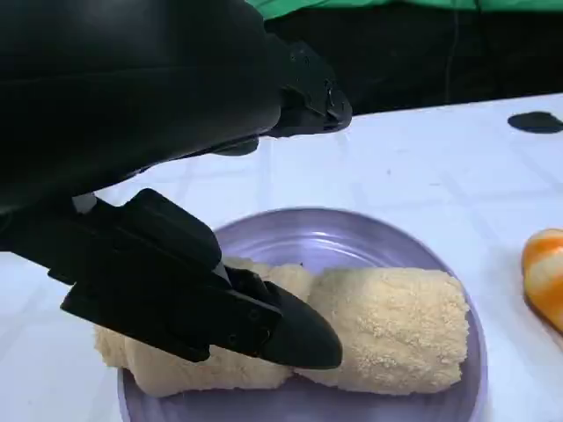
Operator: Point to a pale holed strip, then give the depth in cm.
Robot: Not in this picture
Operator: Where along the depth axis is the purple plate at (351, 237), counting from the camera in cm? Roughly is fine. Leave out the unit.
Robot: 26
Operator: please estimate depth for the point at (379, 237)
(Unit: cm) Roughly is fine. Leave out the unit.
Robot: 25
